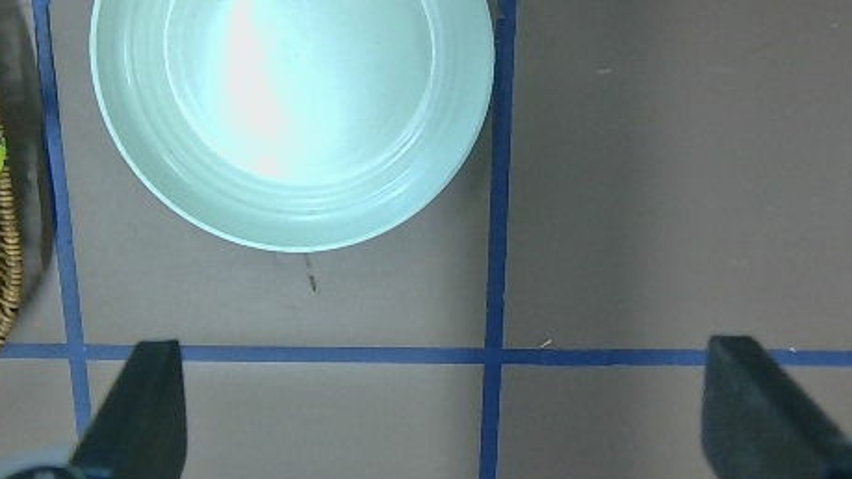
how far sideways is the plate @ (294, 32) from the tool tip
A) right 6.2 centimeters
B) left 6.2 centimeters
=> B) left 6.2 centimeters
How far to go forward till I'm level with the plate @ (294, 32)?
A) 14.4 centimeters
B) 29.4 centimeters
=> B) 29.4 centimeters
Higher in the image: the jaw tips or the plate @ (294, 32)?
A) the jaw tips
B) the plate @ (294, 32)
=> B) the plate @ (294, 32)
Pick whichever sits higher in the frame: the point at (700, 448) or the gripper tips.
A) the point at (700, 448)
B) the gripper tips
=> B) the gripper tips
